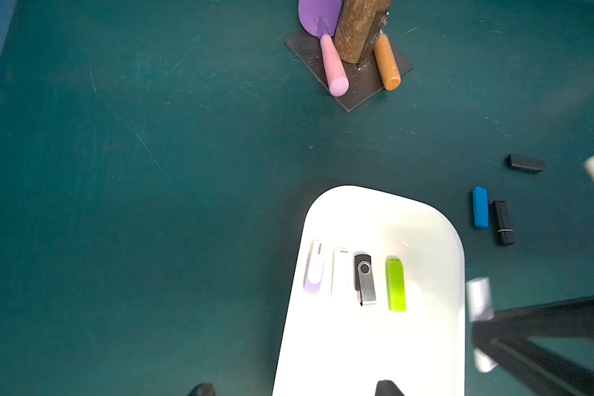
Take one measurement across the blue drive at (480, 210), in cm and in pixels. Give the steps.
True size ≈ 5.2 cm
Edge pixels: (479, 186), (481, 228)
Size in pixels = √((481 - 479)² + (228 - 186)²) = 42 px
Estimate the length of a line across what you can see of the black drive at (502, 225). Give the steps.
True size ≈ 5.6 cm
Edge pixels: (497, 200), (507, 245)
Size in pixels = √((507 - 497)² + (245 - 200)²) = 46 px
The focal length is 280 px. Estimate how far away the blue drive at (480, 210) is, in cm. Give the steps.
Distance = focal length × true size / size in pixels = 280 × 5.2 / 42 = 34.7 cm
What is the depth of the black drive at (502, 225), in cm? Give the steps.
Distance = focal length × true size / size in pixels = 280 × 5.6 / 46 = 34.1 cm
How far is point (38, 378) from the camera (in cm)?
25.9
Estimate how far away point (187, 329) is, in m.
0.28
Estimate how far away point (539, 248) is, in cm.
35.5
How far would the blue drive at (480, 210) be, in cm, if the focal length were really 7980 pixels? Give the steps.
Distance = focal length × true size / size in pixels = 7980 × 5.2 / 42 = 988.0 cm
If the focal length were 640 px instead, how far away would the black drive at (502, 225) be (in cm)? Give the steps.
Distance = focal length × true size / size in pixels = 640 × 5.6 / 46 = 77.9 cm
